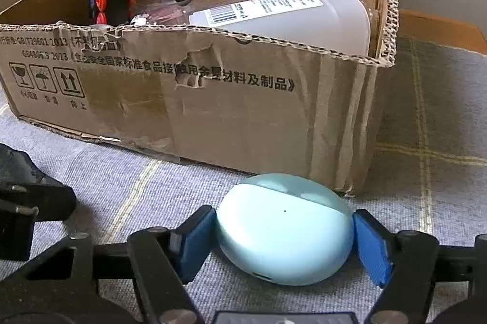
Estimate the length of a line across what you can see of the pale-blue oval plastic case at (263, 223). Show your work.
True span: about 5.3 cm
Opposite edges: (216, 212), (352, 246)
Apparent span = sqrt((352 - 216)^2 + (246 - 212)^2) = 140 px
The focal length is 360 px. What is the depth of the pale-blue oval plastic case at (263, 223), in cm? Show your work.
Depth = focal length * true span / apparent span = 360 * 5.3 / 140 = 13.6 cm
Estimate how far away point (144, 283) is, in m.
0.069
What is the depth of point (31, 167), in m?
0.163
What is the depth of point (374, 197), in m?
0.177
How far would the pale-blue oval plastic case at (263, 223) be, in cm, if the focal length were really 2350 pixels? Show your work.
Depth = focal length * true span / apparent span = 2350 * 5.3 / 140 = 89.0 cm
